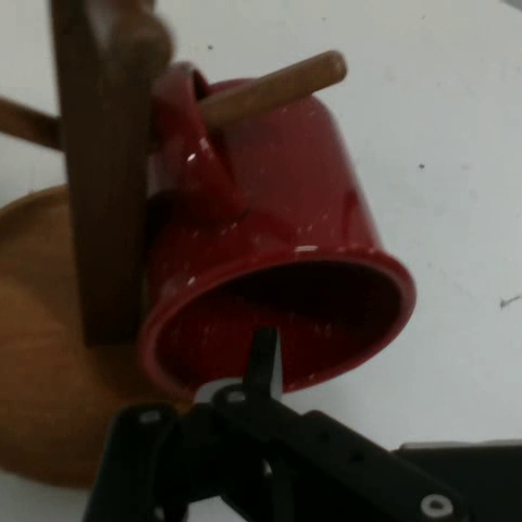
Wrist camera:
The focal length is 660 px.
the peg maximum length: 4.3 centimeters
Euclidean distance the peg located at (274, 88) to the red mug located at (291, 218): 4.0 centimeters
